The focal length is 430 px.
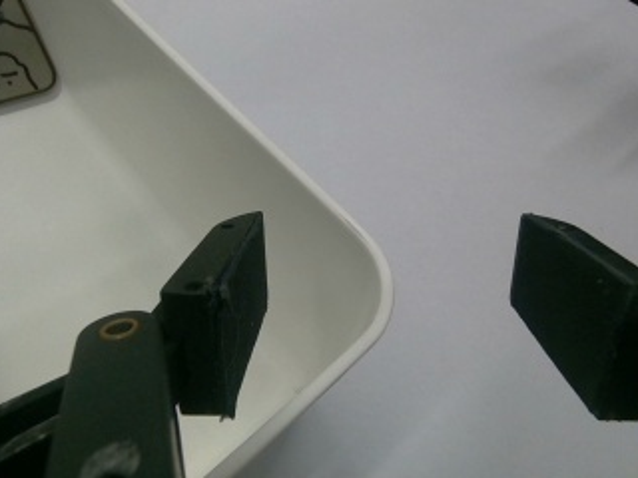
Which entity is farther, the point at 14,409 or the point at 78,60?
the point at 78,60

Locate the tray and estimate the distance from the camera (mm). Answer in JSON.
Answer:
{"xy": [74, 200], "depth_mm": 210}

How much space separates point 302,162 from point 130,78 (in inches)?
4.21

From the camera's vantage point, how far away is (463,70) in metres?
0.338

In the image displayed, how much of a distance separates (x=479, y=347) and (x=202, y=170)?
0.494ft

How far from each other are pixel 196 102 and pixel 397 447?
0.496 ft

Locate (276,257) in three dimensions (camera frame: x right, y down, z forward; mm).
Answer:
(-14, 7, 151)

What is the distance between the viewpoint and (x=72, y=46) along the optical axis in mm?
198

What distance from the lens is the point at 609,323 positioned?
7.2 cm

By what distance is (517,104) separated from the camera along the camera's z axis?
32.5 cm

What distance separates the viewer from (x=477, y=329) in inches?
8.32

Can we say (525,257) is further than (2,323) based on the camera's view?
No

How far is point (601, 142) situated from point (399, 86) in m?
0.163

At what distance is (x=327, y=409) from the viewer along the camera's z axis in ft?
0.587

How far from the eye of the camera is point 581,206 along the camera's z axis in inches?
10.82

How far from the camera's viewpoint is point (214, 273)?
76 millimetres

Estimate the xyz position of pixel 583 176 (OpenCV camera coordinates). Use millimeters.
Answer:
(186, -44, 291)
